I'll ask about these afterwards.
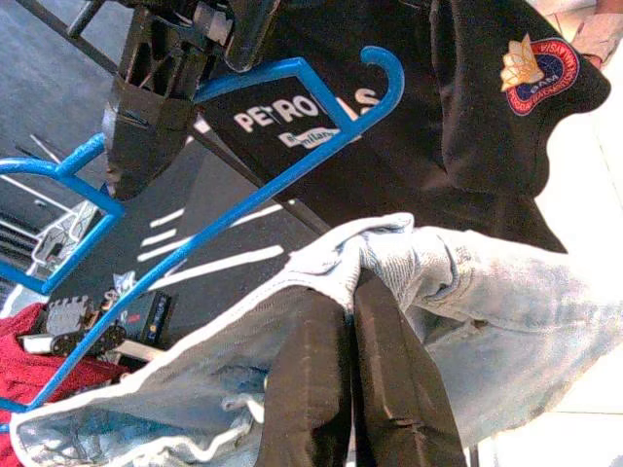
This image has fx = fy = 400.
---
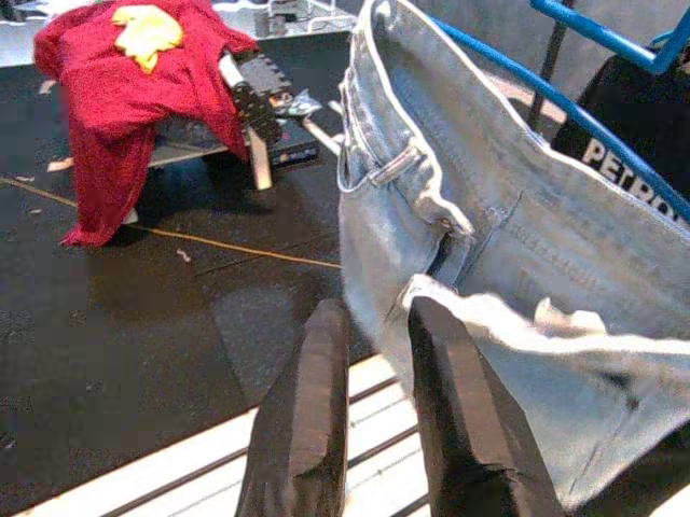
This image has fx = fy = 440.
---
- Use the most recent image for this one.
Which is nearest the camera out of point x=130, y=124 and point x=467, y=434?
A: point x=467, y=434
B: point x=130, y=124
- A
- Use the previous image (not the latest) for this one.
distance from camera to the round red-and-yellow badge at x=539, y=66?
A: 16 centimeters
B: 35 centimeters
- B
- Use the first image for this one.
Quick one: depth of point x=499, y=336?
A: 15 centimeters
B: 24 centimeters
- A
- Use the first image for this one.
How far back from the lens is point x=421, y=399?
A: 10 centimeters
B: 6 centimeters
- B
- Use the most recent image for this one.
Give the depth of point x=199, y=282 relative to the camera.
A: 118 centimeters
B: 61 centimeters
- A
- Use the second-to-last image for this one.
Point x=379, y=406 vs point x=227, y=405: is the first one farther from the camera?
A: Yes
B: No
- B
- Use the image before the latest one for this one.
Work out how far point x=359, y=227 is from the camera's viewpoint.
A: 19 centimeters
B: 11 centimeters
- B
